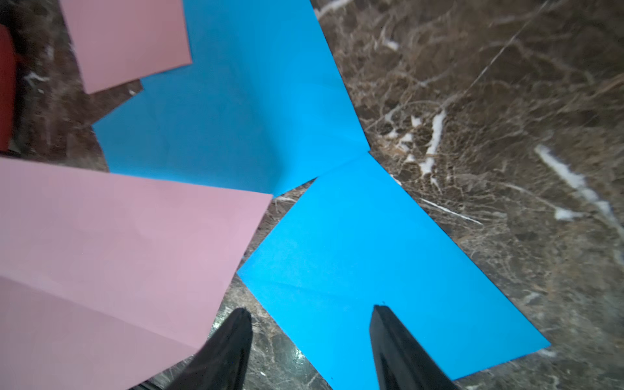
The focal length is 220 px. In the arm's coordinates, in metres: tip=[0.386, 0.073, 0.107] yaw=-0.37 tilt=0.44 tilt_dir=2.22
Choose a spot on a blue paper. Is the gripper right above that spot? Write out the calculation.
Blue paper: at (356, 249)
Going straight down, the gripper lands at: (355, 230)
Error right in the picture ≈ 0.001 m
Error up in the picture ≈ -0.017 m
Picture right, in the arm's axes = (cos(yaw), sin(yaw)) = (cos(-0.37), sin(-0.37)) = (0.932, -0.362)
Picture up, in the arm's axes = (-sin(yaw), cos(yaw)) = (0.362, 0.932)
Move = error right × picture right + error up × picture up = 0.001 × (0.932, -0.362) + (-0.017) × (0.362, 0.932) = (-0.005, -0.016) m
New position = tip + move = (0.386, 0.073) + (-0.005, -0.016) = (0.381, 0.057) m
Length of the move = √((-0.005)² + (-0.016)²) = 0.017 m
Lined up (within 0.02 m)? 0.017 < 0.02, so yes
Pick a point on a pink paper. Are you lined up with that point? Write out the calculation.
Pink paper: at (128, 35)
Going straight down, the gripper lands at: (355, 230)
Error right in the picture ≈ -0.247 m
Error up in the picture ≈ 0.167 m
Picture right, in the arm's axes = (cos(yaw), sin(yaw)) = (cos(-0.37), sin(-0.37)) = (0.932, -0.362)
Picture up, in the arm's axes = (-sin(yaw), cos(yaw)) = (0.362, 0.932)
Move = error right × picture right + error up × picture up = -0.247 × (0.932, -0.362) + 0.167 × (0.362, 0.932) = (-0.170, 0.245) m
New position = tip + move = (0.386, 0.073) + (-0.170, 0.245) = (0.216, 0.318) m
Length of the move = √((-0.170)² + 0.245²) = 0.298 m
Lined up (within 0.02 m)? 0.298 ≥ 0.02, so no
